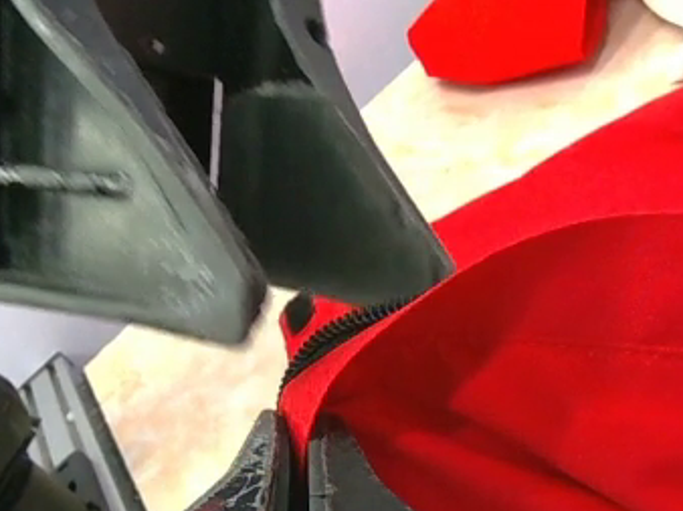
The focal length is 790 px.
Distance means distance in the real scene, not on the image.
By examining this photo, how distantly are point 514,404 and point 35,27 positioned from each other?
11.0 cm

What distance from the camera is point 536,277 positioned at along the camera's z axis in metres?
0.137

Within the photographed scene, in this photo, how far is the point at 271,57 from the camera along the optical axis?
19.4 cm

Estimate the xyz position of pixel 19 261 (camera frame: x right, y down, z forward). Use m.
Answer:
(-0.067, 0.001, 0.164)

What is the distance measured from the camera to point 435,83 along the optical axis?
725mm

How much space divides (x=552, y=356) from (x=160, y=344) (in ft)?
1.820

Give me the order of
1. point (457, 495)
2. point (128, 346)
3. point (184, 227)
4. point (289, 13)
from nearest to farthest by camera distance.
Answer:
point (184, 227)
point (457, 495)
point (289, 13)
point (128, 346)

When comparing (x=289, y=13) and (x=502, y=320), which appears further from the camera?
(x=289, y=13)

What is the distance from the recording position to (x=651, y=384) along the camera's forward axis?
0.146m

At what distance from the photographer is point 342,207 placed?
0.177 m

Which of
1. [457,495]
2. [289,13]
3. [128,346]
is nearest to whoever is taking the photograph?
[457,495]

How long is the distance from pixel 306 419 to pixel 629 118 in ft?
1.223

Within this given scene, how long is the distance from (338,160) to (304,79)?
2.3 centimetres

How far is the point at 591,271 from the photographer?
137mm

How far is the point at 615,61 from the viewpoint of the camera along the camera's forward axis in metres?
0.562

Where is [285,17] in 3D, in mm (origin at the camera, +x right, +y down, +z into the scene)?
(-13, -57, 194)

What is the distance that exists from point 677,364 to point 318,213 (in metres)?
0.082

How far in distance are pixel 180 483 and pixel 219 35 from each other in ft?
1.170

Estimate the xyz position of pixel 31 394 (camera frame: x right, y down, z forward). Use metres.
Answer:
(-0.294, 0.132, 0.734)

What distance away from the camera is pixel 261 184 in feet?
0.637

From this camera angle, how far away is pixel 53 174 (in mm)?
151
